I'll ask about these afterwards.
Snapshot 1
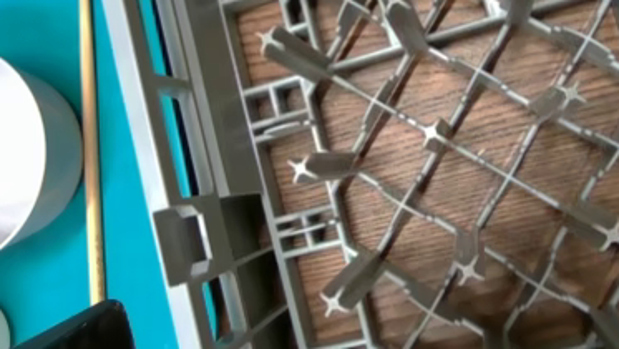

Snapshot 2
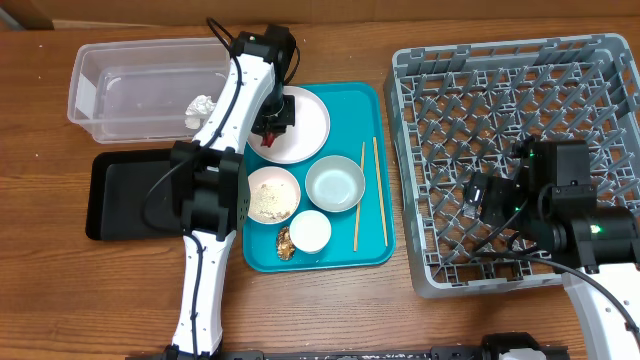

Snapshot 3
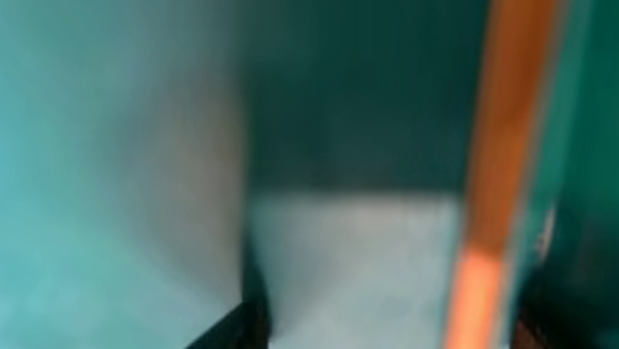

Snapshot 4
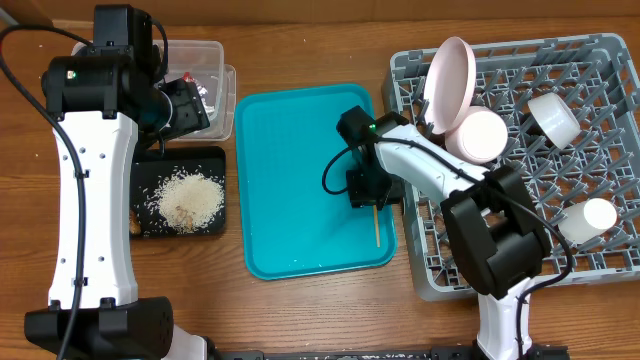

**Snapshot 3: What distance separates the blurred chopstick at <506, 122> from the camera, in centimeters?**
The camera is 7.3 centimetres from the blurred chopstick at <506, 122>.

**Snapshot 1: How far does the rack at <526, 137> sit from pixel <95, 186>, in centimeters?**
About 25.0 centimetres apart.

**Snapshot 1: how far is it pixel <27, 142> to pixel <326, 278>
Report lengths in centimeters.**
Approximately 20.2 centimetres.

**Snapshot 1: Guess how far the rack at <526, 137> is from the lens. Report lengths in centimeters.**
I'd say 26.1 centimetres.

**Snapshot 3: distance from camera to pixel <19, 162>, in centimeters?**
Pixel <19, 162> sits about 9.0 centimetres away.

